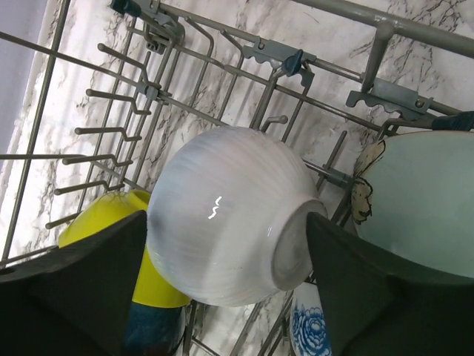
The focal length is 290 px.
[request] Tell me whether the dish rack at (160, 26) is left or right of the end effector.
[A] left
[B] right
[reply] A
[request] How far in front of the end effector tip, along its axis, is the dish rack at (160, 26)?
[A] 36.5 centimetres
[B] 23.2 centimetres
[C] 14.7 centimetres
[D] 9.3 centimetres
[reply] C
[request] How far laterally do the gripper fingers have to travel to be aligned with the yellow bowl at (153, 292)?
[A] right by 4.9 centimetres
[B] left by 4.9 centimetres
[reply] B
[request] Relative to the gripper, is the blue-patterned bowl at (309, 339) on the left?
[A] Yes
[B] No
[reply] B
